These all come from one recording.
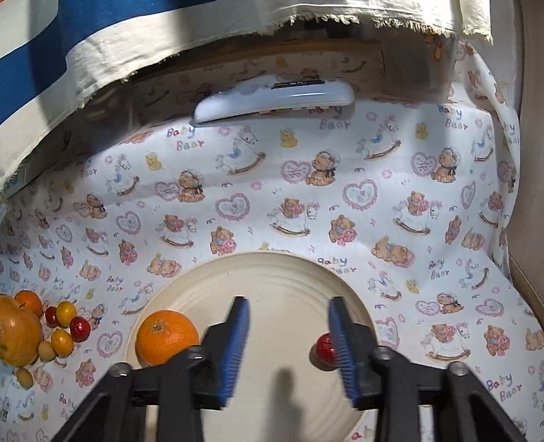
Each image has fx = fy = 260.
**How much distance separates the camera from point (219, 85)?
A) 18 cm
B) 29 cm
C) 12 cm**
B

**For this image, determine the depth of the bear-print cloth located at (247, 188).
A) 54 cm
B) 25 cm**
B

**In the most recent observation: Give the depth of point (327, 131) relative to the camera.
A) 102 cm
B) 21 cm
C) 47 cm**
B

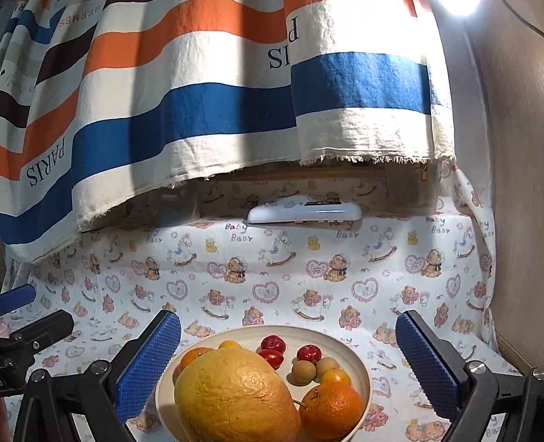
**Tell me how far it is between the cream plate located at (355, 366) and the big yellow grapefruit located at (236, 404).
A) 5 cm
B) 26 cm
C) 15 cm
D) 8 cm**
C

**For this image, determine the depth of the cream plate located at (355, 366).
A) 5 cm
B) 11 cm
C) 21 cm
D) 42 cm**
C

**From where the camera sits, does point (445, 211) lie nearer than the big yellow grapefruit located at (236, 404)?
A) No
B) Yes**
A

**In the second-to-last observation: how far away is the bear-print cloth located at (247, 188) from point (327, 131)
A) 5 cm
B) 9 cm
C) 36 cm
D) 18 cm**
B

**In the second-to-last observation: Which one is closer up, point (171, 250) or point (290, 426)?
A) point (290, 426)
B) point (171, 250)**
A

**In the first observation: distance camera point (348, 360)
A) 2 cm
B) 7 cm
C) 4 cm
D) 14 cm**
B

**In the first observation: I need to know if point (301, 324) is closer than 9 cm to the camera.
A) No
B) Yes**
A

